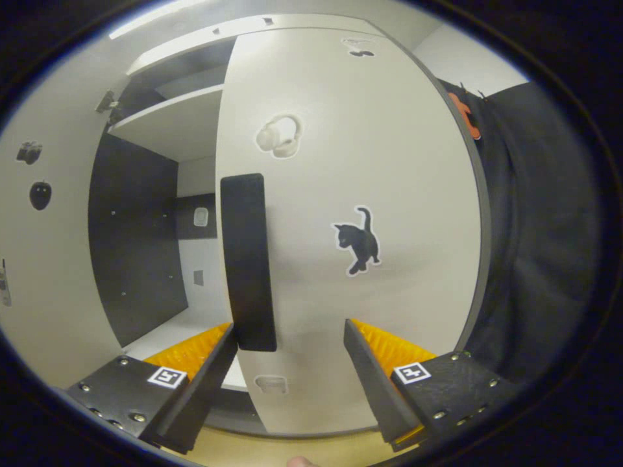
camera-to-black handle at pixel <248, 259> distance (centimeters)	12.8
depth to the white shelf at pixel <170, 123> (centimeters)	26.0
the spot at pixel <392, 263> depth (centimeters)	16.4
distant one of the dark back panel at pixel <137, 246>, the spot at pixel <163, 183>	spot at pixel <163, 183>
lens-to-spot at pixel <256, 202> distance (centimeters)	12.8
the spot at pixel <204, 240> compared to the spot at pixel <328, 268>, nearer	spot at pixel <328, 268>
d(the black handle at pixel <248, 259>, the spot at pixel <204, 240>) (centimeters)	39.2
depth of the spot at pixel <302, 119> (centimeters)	16.1
